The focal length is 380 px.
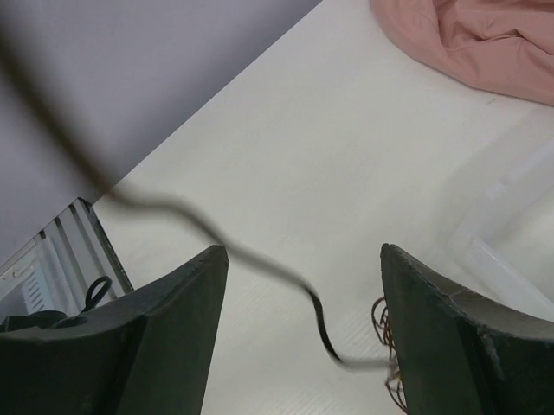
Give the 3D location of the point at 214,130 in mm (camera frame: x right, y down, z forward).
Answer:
(-89, -110, 546)

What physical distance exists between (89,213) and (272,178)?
0.298 metres

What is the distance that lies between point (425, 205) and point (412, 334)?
0.294 metres

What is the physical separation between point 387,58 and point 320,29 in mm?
131

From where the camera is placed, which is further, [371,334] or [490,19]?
[490,19]

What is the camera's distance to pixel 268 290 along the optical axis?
396 millimetres

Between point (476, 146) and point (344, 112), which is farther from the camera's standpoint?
point (344, 112)

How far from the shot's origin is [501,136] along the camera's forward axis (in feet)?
1.206

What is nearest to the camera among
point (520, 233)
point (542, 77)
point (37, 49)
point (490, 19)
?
point (520, 233)

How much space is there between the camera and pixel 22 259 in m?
0.581

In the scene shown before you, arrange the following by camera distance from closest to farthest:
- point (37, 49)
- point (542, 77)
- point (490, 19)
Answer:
point (542, 77) → point (490, 19) → point (37, 49)

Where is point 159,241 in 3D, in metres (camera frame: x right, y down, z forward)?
(-0.149, 0.044, 0.491)

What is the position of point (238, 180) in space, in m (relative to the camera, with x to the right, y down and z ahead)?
(-0.048, -0.035, 0.485)

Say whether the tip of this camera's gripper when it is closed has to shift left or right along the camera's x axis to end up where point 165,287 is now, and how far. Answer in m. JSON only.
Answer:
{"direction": "left", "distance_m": 0.039}

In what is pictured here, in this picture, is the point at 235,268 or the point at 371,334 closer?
the point at 371,334

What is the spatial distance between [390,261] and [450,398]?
0.057 meters

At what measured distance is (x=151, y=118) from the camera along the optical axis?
0.595 metres

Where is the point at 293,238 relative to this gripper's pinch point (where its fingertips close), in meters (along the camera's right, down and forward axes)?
(0.009, 0.017, 0.263)

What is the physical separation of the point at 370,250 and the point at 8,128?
471 millimetres

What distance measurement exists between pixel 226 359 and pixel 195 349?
0.298m

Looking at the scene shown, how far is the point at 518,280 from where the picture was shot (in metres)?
0.265

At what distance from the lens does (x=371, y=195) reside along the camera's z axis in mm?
397

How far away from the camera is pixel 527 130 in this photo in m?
0.359

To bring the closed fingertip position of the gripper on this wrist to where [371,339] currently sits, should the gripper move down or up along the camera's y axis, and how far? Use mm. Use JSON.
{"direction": "down", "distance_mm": 102}

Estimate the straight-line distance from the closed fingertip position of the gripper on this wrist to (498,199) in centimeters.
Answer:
20.1

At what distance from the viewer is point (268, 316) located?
383mm

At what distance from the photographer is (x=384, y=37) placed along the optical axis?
0.495 meters
